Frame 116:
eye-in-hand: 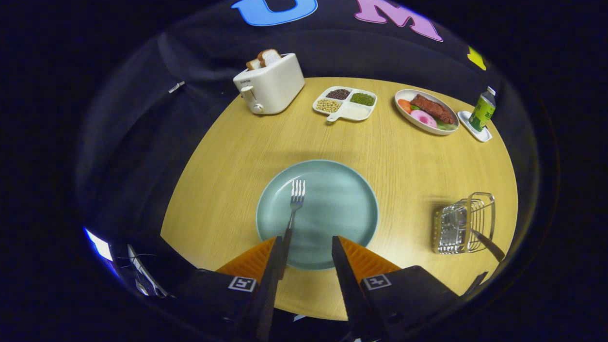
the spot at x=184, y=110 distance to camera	0.609 m
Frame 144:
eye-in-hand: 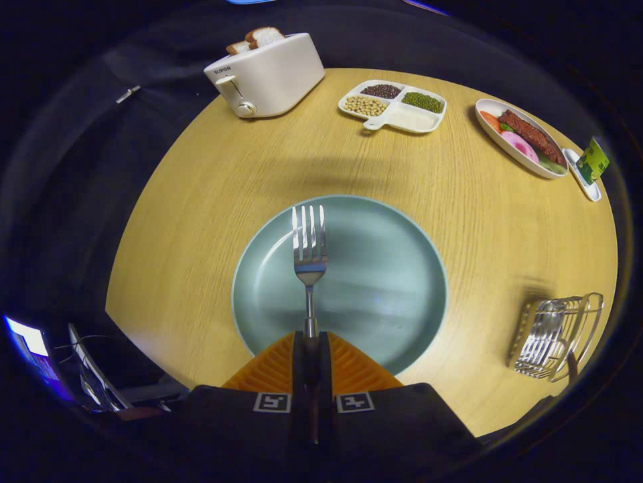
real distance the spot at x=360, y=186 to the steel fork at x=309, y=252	0.133 m
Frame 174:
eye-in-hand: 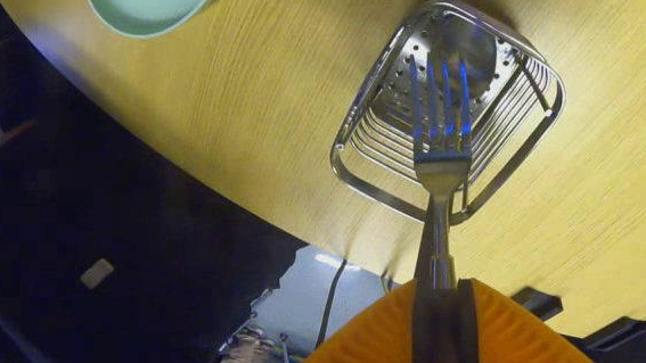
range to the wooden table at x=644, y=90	0.165 m
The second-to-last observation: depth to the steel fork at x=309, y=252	0.159 m
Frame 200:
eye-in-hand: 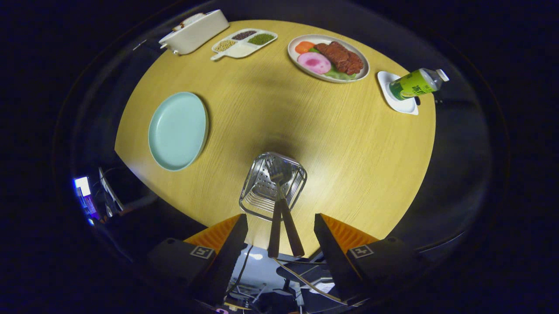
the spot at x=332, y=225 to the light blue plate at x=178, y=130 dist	0.373 m
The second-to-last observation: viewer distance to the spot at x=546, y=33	0.175 m
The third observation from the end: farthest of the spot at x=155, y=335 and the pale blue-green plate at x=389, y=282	The spot at x=155, y=335
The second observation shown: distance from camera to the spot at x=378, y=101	0.279 m
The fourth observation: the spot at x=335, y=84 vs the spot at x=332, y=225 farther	The spot at x=335, y=84
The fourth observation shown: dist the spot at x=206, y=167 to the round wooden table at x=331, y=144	0.266 m
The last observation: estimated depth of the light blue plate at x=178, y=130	0.272 m
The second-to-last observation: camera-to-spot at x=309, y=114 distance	0.267 m
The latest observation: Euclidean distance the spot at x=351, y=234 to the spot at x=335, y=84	0.314 m
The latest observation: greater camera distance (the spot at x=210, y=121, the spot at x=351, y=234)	The spot at x=210, y=121
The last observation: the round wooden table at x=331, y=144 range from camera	0.266 m
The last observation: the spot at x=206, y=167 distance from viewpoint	0.281 m
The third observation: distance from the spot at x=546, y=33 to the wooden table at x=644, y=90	0.083 m
